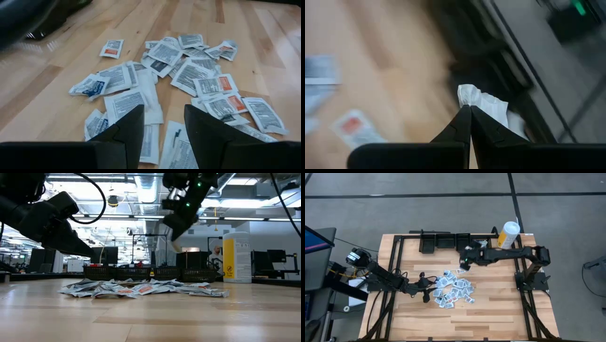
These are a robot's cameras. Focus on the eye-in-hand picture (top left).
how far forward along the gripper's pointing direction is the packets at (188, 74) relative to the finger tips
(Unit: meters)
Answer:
0.123
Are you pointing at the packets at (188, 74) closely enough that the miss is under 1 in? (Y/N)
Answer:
N.
